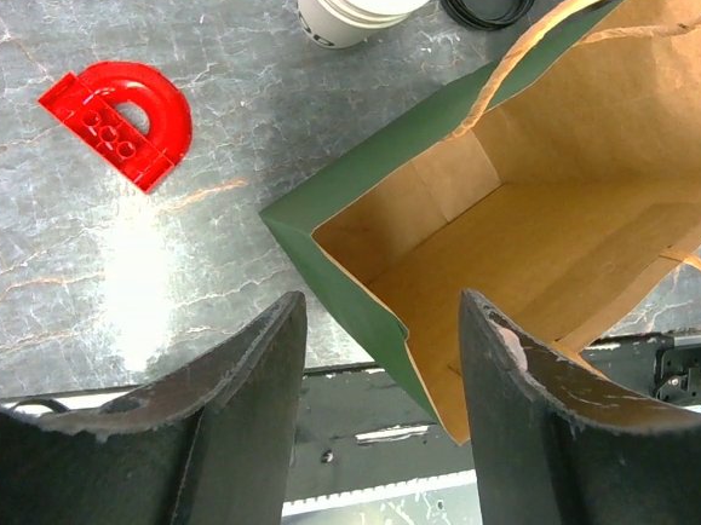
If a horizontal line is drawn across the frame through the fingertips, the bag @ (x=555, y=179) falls above it.
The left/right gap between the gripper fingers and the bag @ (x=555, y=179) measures 139 mm to the right.
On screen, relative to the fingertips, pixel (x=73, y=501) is lower.
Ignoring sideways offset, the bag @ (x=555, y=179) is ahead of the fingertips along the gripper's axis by 222 mm.
